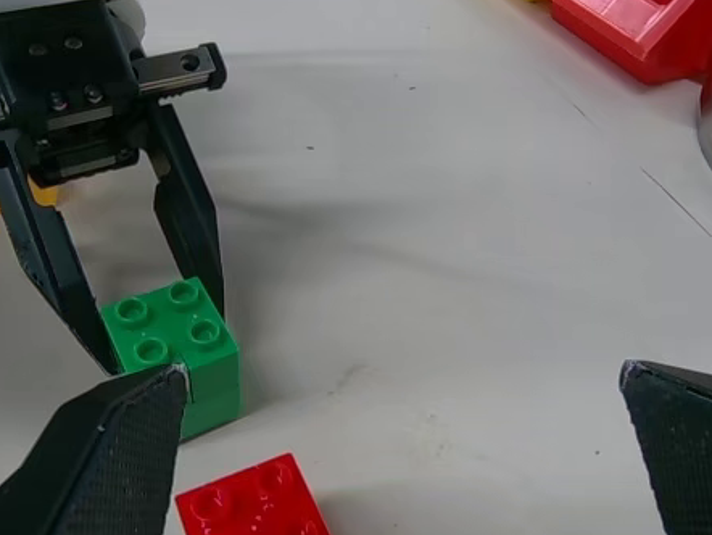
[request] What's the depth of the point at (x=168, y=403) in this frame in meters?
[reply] 0.093
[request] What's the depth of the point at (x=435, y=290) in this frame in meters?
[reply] 0.246
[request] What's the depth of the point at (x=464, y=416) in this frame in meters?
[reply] 0.207
